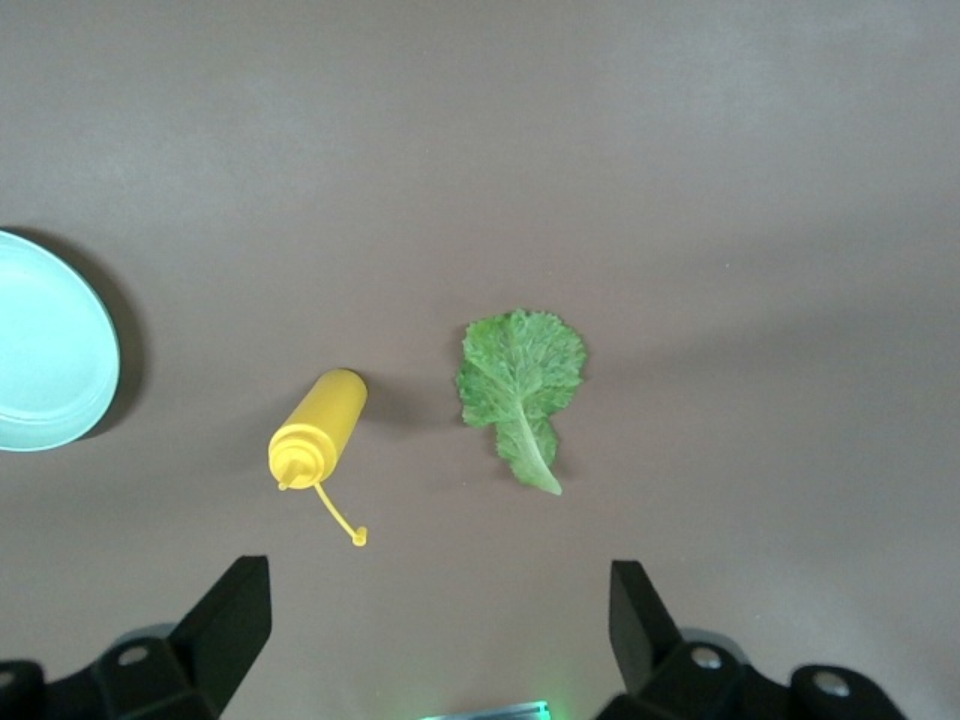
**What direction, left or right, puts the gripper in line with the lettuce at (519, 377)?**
right

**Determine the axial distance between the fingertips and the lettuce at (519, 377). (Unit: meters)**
0.352

